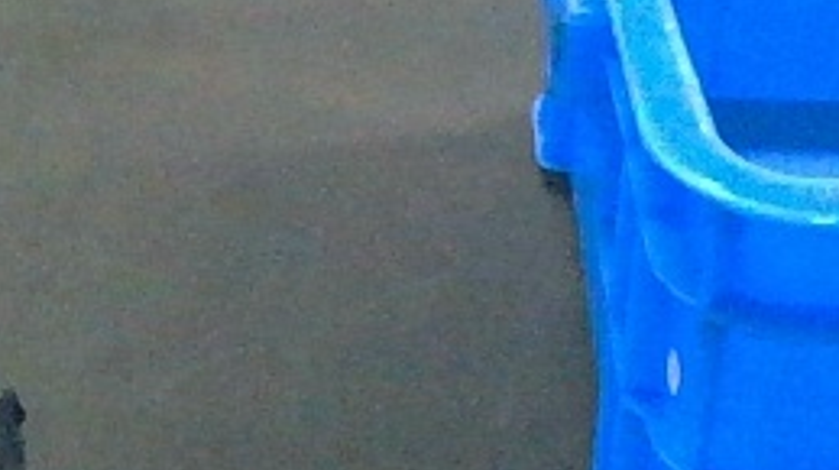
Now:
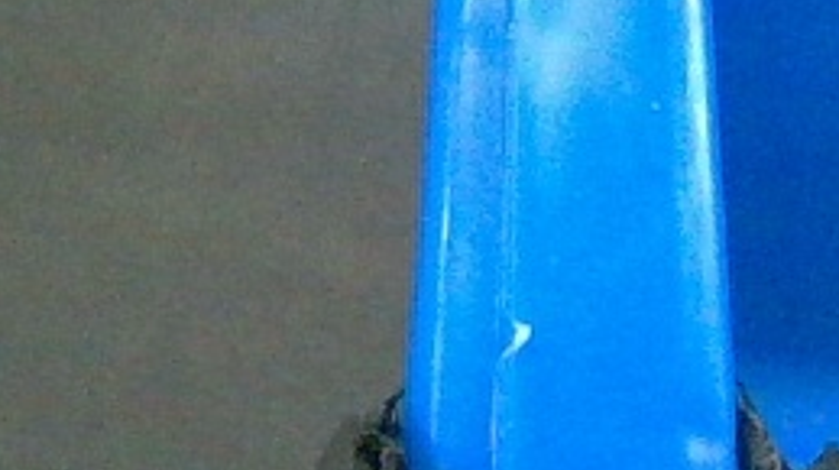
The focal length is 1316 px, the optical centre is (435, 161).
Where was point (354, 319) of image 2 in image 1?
[399, 136]
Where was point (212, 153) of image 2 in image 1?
[261, 45]
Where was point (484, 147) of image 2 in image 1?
moved
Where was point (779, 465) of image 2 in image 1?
on the gripper
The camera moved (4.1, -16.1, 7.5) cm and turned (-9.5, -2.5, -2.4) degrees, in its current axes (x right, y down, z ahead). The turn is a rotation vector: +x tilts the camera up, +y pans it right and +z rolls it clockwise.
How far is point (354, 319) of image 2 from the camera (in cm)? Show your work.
In image 1: (399, 136)
Lens distortion: small
With the camera's turn undone = (399, 136) rotated by (9.5, 2.5, 2.4) degrees = (462, -85)
Parallax in y = -85 − 319 = -404 px
Pixels from centre = -85 − 161 = -246 px
Depth = (focal length × move down − pixels from centre × move ahead) / parallax = (1316 × (-16.1) − (-246) × 7.5) / (-404) = (-21187.6 − (-1845)) / (-404) = -19342.6 / (-404) = 47.9 cm
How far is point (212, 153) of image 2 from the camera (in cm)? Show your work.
In image 1: (261, 45)
Lens distortion: small
With the camera's turn undone = (261, 45) rotated by (9.5, 2.5, 2.4) degrees = (325, -185)
Parallax in y = -185 − 153 = -338 px
Pixels from centre = -185 − 161 = -346 px
Depth = (focal length × move down − pixels from centre × move ahead) / parallax = (1316 × (-16.1) − (-346) × 7.5) / (-338) = (-21187.6 − (-2595)) / (-338) = -18592.6 / (-338) = 55.0 cm
